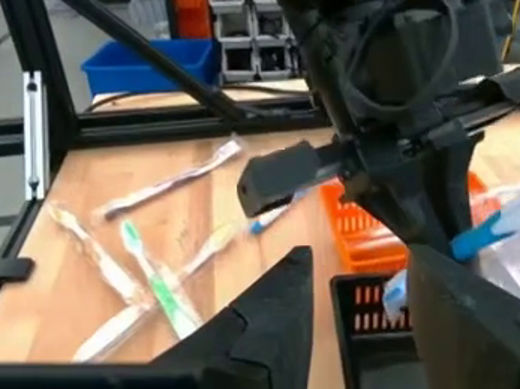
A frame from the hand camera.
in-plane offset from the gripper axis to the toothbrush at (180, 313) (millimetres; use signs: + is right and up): -112, -172
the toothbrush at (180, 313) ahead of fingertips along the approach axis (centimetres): 21.8
